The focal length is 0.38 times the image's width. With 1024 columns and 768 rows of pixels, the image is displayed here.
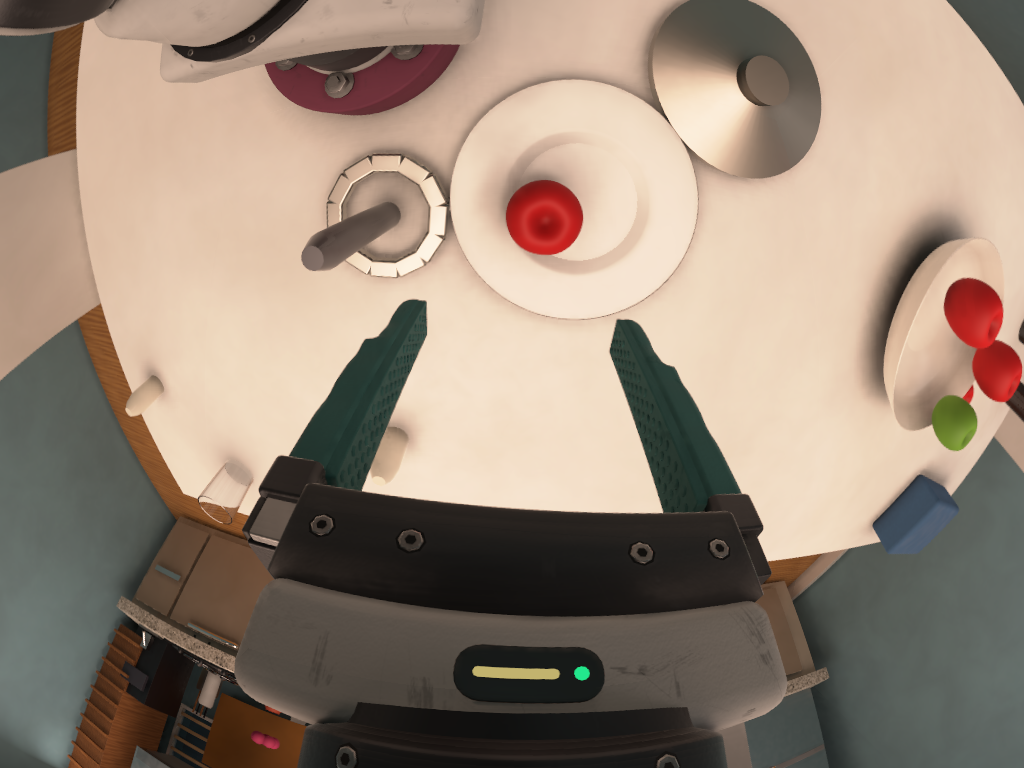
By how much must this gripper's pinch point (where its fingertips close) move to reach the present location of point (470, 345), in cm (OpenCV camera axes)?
(-4.6, -1.4, 23.3)

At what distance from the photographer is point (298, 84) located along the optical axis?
8.46 inches

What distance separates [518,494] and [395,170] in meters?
0.423

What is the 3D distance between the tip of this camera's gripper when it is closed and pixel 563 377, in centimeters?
25.7

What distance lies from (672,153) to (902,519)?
3.063 ft

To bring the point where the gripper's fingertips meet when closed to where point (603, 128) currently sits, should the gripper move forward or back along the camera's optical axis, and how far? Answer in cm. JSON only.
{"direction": "forward", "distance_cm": 10.1}

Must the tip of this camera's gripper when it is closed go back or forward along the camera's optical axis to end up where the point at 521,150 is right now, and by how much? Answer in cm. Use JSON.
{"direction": "forward", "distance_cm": 11.6}

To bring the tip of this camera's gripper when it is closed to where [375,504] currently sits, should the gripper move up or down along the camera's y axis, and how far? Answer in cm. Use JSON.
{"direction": "down", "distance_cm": 4.5}

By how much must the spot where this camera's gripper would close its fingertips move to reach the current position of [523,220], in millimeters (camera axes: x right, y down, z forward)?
(4, -90, 93)

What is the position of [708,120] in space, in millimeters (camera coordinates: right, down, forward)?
(164, -220, 245)

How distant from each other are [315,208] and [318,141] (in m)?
0.066

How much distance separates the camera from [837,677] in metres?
1.507

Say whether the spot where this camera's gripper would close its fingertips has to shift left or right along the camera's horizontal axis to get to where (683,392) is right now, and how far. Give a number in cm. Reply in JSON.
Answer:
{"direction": "right", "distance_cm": 5.1}

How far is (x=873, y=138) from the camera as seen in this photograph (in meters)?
0.231

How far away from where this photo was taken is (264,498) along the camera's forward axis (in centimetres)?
6.7

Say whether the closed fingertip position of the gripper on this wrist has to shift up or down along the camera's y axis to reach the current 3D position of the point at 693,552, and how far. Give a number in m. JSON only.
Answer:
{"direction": "down", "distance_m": 0.054}

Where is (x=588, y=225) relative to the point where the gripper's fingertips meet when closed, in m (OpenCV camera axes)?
(0.064, -0.115, 0.156)

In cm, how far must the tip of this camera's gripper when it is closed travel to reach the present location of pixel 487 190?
19.5

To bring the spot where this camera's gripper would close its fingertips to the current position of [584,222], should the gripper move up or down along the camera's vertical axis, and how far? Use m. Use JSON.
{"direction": "up", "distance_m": 0.117}

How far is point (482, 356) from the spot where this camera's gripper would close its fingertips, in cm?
24.2
